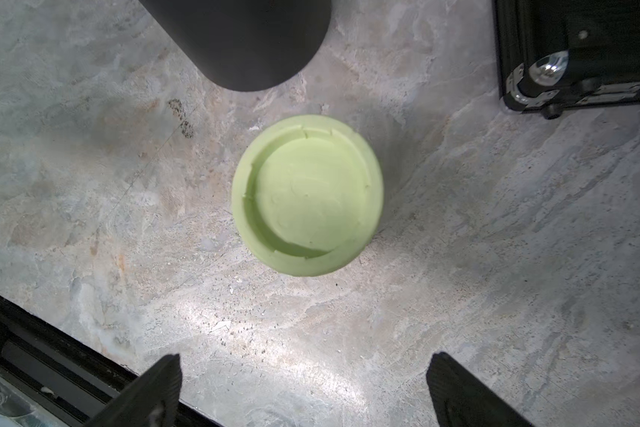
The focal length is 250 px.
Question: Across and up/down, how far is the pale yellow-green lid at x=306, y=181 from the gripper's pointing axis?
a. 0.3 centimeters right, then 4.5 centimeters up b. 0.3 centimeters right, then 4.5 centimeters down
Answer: a.

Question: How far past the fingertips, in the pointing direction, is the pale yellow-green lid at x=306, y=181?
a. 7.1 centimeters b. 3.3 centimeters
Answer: a.

